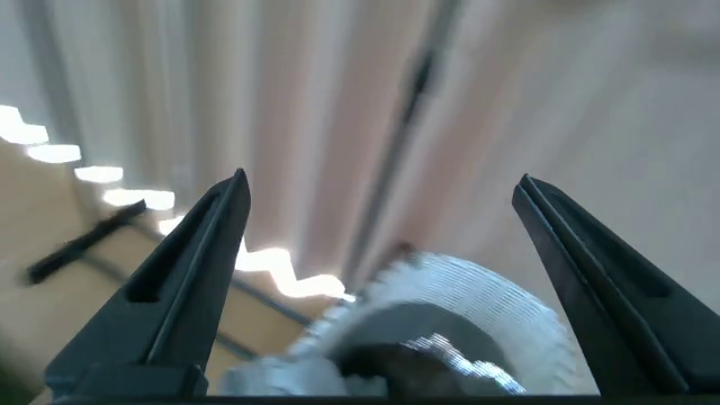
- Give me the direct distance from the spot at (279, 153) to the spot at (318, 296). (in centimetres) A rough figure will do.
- 43 centimetres.
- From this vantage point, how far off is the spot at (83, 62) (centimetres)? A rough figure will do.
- 88 centimetres.
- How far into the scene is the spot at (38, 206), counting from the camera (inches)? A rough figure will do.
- 41 inches.
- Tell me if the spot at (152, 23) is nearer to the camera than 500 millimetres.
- No.
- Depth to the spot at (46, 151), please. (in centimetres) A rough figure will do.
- 116 centimetres.
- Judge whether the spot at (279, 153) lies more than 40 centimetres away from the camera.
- Yes.
